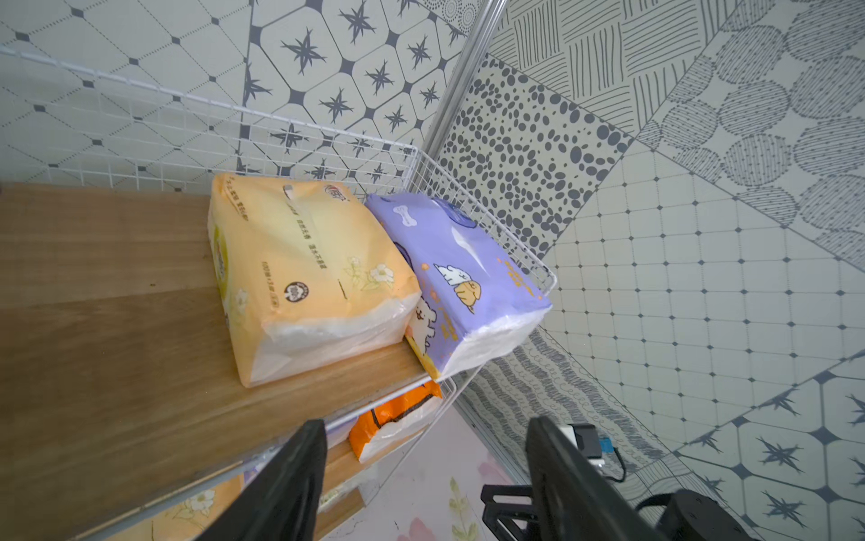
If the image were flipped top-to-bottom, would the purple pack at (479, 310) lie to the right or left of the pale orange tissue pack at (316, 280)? right
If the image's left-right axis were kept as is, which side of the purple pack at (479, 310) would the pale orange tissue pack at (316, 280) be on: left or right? left
